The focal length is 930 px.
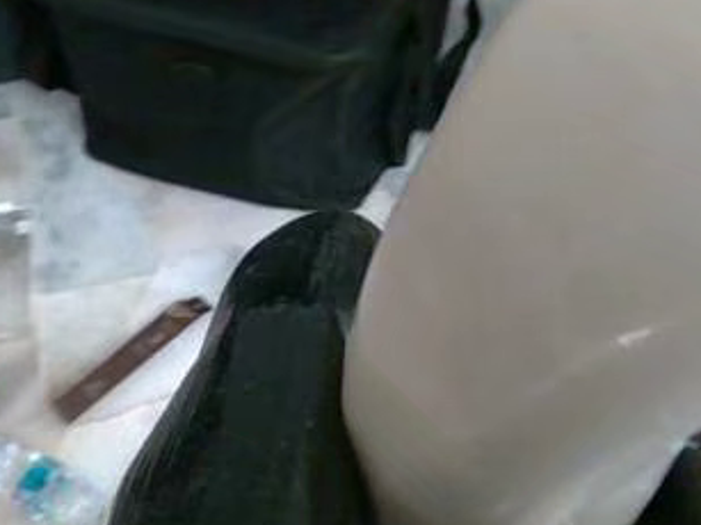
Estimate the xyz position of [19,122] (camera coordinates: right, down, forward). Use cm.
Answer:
(-40.2, -17.1, 109.6)

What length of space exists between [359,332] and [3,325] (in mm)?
924

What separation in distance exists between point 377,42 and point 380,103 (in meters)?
0.100

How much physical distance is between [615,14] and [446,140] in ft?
0.051

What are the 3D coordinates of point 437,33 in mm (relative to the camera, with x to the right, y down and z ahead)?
(96, -256, 1027)

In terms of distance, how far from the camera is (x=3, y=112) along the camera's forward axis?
1.104 metres

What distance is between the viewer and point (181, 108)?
36.64 inches

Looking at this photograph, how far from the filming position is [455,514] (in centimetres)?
6.4

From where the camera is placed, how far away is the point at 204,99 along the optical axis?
911 mm

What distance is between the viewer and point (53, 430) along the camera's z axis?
85.2 cm

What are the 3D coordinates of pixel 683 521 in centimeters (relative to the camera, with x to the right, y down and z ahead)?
(2.2, 1.7, 6.4)

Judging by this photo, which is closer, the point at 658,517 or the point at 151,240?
the point at 658,517

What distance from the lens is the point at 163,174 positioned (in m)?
1.026

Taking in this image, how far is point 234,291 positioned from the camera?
0.075 meters

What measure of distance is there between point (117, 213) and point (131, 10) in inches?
9.79

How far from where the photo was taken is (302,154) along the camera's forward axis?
0.950 metres

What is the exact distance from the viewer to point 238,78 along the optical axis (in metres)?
0.875

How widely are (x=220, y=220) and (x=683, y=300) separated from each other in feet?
3.147

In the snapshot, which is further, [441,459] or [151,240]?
[151,240]

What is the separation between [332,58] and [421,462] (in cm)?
79.4
